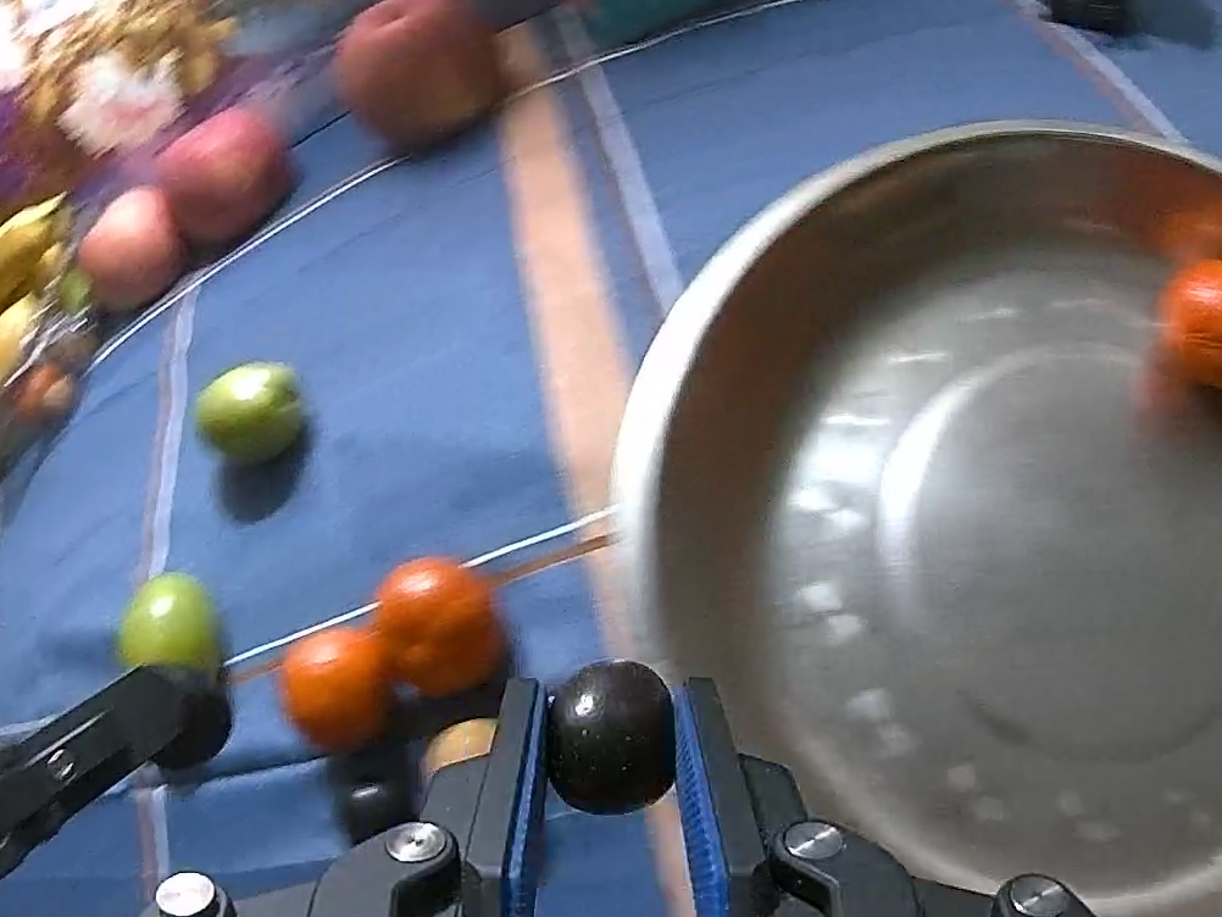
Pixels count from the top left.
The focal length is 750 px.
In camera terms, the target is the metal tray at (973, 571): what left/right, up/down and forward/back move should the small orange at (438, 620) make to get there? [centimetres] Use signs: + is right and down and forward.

13.1, -1.3, -1.7

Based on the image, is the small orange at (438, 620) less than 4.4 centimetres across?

Yes

